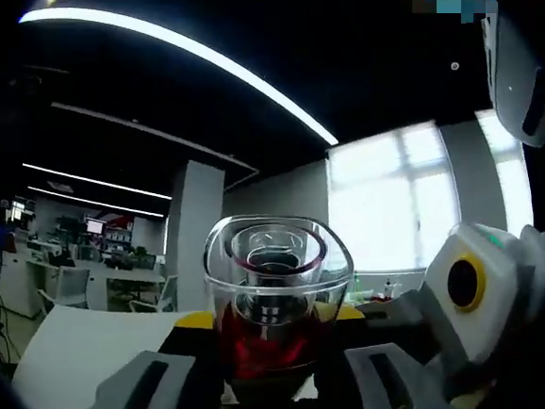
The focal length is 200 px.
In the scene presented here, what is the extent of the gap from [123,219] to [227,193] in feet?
10.764

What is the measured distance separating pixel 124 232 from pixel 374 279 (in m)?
5.958

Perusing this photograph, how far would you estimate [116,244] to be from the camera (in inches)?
166.15

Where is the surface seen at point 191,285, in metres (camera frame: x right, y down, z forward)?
(-1.237, 1.230, 2.710)

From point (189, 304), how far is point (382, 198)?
3.138 meters

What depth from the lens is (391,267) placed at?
1994mm

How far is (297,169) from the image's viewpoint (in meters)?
3.323

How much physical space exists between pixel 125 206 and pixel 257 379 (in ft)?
20.397

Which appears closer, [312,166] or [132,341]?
[132,341]

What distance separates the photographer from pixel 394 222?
2095 mm

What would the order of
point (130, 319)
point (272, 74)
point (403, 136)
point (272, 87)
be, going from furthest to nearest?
point (403, 136) → point (272, 74) → point (272, 87) → point (130, 319)

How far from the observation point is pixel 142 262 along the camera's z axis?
9.548 ft

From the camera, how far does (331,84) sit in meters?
1.920

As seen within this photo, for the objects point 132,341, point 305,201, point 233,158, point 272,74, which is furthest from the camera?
point 233,158

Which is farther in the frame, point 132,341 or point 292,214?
point 292,214

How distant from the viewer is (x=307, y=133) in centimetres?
289.7

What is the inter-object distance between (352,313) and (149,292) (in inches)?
147.11

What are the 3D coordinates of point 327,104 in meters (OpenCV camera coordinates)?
(0.701, -1.276, 2.239)

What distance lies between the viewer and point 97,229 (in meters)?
3.599

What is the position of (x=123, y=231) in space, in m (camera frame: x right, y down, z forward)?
(-4.236, 0.716, 4.469)

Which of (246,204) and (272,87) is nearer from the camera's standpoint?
(272,87)

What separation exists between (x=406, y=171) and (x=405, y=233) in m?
0.776

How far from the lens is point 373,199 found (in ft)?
7.678
